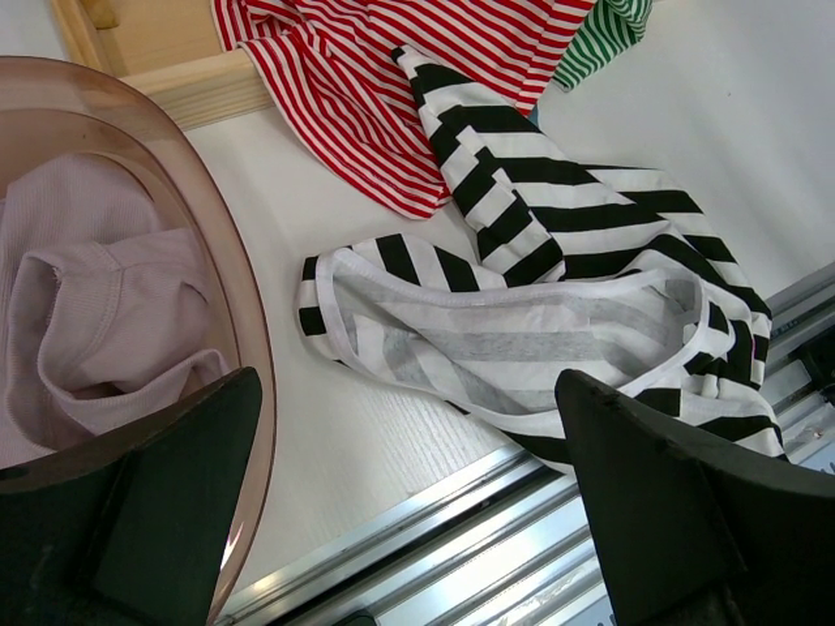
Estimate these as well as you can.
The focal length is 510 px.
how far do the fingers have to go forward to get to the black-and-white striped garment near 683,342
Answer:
0.126 m.
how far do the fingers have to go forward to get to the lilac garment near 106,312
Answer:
0.075 m.
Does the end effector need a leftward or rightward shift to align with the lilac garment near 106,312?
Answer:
Left.
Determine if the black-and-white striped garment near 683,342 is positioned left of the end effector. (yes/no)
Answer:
No.
